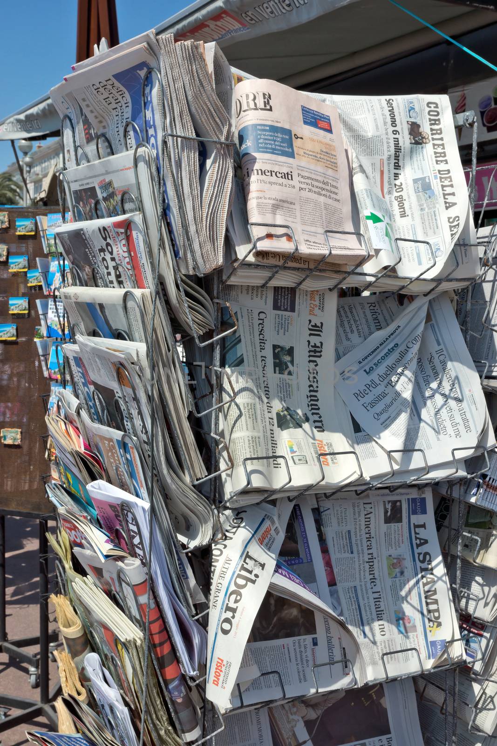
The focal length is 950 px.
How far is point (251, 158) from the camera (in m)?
1.52
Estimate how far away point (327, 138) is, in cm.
161.2
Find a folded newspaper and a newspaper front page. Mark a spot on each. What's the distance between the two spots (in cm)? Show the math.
Folded newspaper: at (350, 586), depth: about 171.4 cm
Newspaper front page: at (271, 617), depth: about 166.0 cm
Difference across the image: about 14.9 cm
Depth difference = 171.4 - 166.0 = 5.4 cm
Straight-line distance = sqrt(difference across the image^2 + depth difference^2) = sqrt(14.9^2 + 5.4^2) = 15.8 cm
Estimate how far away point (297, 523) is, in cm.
168.8
